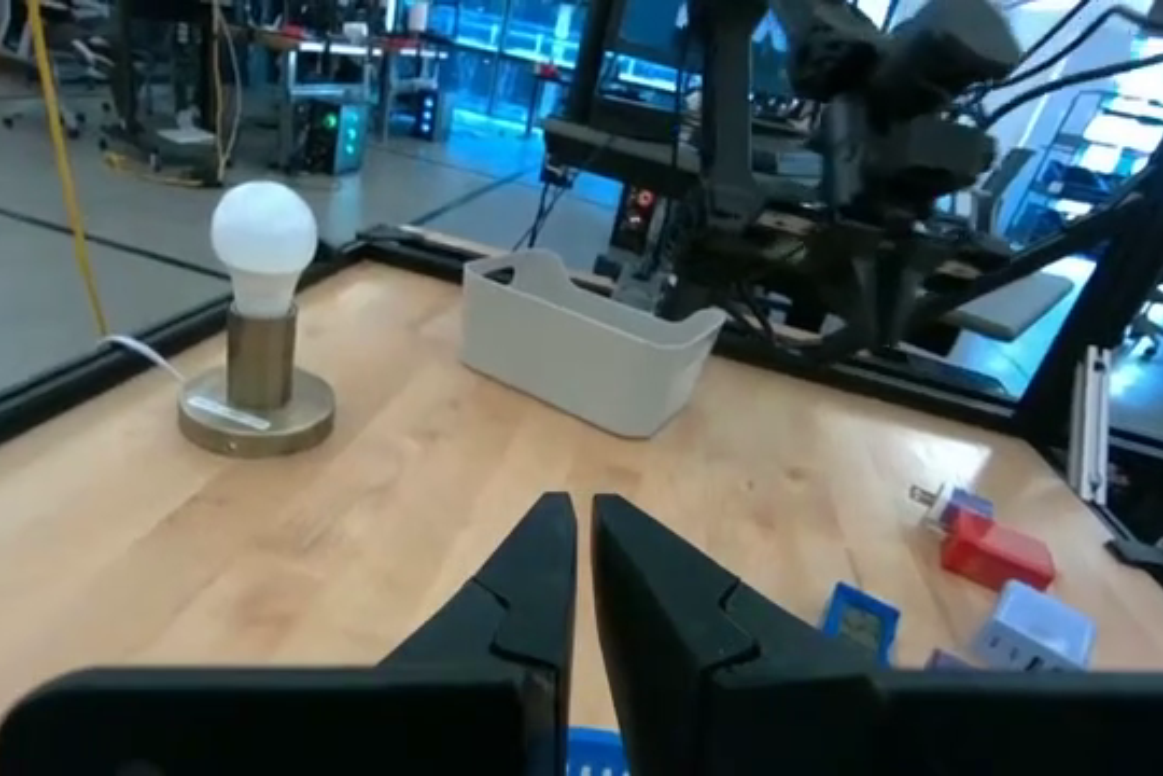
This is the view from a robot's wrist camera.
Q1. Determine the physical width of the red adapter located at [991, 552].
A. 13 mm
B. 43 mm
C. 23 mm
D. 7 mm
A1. B

